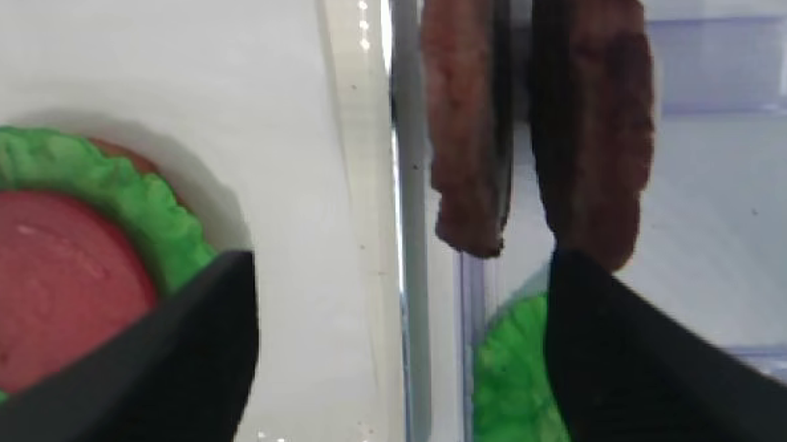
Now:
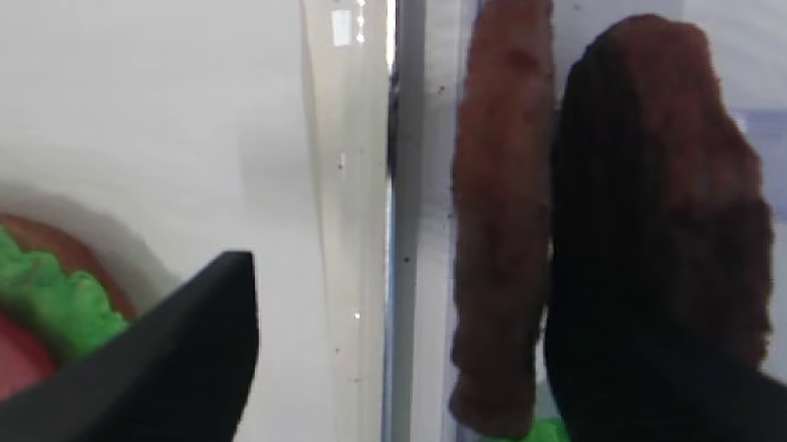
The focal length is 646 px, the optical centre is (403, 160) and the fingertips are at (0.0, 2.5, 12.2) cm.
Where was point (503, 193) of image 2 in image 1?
[453, 42]
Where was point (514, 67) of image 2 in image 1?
out of view
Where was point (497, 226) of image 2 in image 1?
[450, 66]
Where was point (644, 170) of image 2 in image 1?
[563, 27]
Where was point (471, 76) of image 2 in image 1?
out of view
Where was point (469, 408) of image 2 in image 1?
[446, 226]
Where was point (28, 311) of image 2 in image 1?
[113, 210]
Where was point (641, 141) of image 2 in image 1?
[562, 6]
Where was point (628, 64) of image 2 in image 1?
out of view
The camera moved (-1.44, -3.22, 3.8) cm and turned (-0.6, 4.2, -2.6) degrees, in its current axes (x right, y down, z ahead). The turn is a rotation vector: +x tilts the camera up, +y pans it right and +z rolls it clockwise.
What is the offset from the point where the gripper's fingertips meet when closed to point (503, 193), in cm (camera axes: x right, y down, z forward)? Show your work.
Same point in image 1: (453, 42)
Lens distortion: small
With the camera's turn undone = (453, 42) rotated by (0.6, -4.2, 2.6) degrees = (411, 37)
Shift in y = 37 − 193 = -156 px
Pixels from centre = 37 − 160 = -123 px
Depth = (focal length × move down − pixels from centre × move ahead) ÷ shift = (646 × (-3.22) − (-123) × 3.8) ÷ (-156) = (-2080.12 − (-467.4)) ÷ (-156) = -1612.72 ÷ (-156) = 10.3 cm
Right of the camera = (x − centre x) × depth ÷ focal length = (503 − 403) × 10.3 ÷ 646 = 1.6 cm
Down from the camera = (y − centre y) × depth ÷ focal length = (193 − 160) × 10.3 ÷ 646 = 0.5 cm
From the fingertips = (right, down, depth) − fingertips = (1.6, 0.5, 10.3) − (0.0, 2.5, 12.2) = (1.6, -2.0, -1.9) cm
Between the fingers? no
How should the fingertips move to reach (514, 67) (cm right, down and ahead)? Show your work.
Same point in image 1: out of view, so can't triangulate
Estimated depth ≈ 11.2 cm
Right of the camera = (x − centre x) × depth ÷ focal length = (514 − 403) × 11.2 ÷ 646 = 1.9 cm
Down from the camera = (y − centre y) × depth ÷ focal length = (67 − 160) × 11.2 ÷ 646 = -1.6 cm
From the fingertips = (right, down, depth) − fingertips = (1.9, -1.6, 11.2) − (0.0, 2.5, 12.2) = (1.9, -4.1, -1.0) cm
Between the fingers? no
